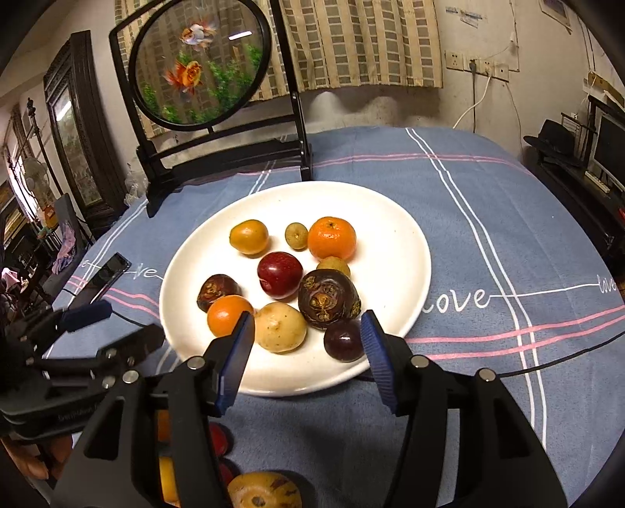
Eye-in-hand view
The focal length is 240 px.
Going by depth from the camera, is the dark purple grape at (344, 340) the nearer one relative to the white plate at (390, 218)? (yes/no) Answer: Yes.
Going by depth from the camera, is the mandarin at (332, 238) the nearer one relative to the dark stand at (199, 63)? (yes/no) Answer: Yes.
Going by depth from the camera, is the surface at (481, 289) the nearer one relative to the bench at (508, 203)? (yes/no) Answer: Yes.
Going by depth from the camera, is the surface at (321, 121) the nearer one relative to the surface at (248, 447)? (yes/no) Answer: No.
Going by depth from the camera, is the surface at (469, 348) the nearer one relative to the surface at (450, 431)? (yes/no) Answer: No.
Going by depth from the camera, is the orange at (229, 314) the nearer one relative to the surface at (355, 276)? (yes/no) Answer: Yes.
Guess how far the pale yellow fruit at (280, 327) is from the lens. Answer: Approximately 152 mm.
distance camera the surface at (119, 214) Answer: Approximately 1158 mm.
